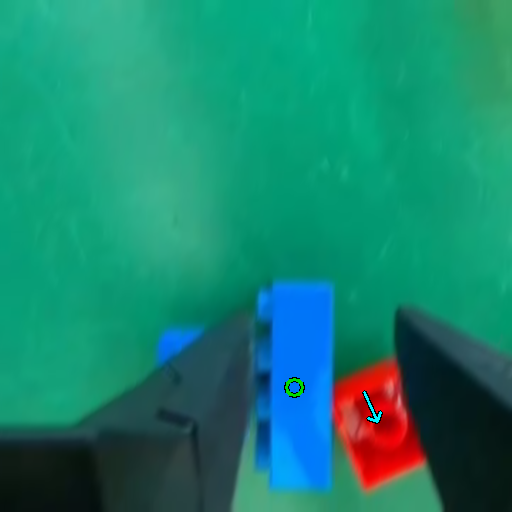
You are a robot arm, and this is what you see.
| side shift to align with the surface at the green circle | left by 1.0 centimeters |
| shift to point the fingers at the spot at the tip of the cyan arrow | right by 1.9 centimeters, down by 5.3 centimeters |
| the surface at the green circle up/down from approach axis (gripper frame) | down by 1.5 centimeters |
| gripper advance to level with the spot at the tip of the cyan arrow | 3.3 centimeters |
